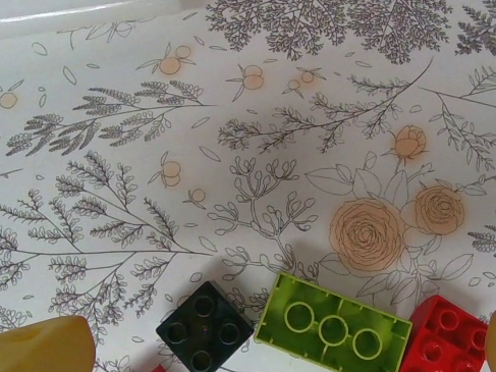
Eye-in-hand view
After turning this image 90 degrees to the right, is the long lime brick at (342,335) in the bottom or top half? Answer in JSON.
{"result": "bottom"}
If each half of the frame held a separate inventory, which half's inventory, right or left, would be missing the long lime brick at (342,335)? Answer in JSON.
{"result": "left"}
With a horizontal ruler's zero at the left edge of the photo, which has the larger reading, the red plastic brick at (442,362) or the square black four-stud brick at (205,330)? Answer in JSON.
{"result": "the red plastic brick"}
If you counted objects on each side of the photo's vertical midline, which side's count, right or left, would include the red plastic brick at (442,362)? Answer in JSON.
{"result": "right"}
